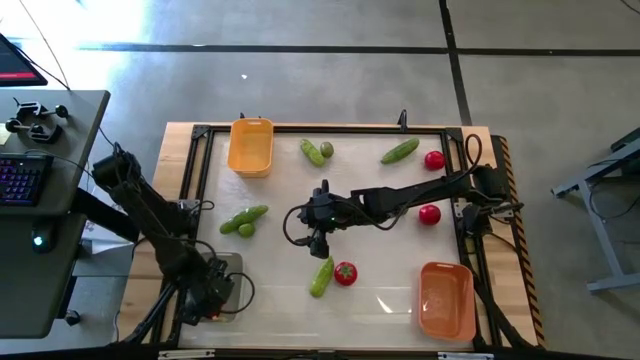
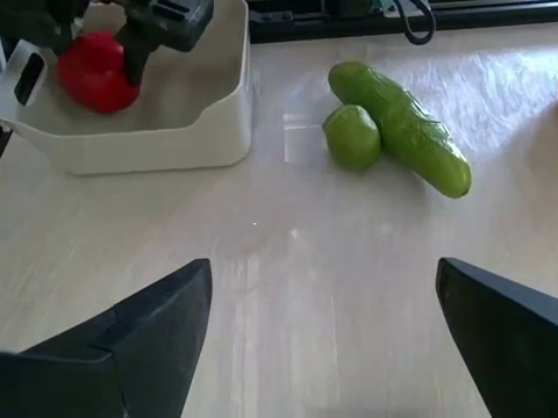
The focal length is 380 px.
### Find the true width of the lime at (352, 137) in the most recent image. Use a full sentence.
In reality, the lime at (352, 137) in the most recent image is 1.6 inches wide.

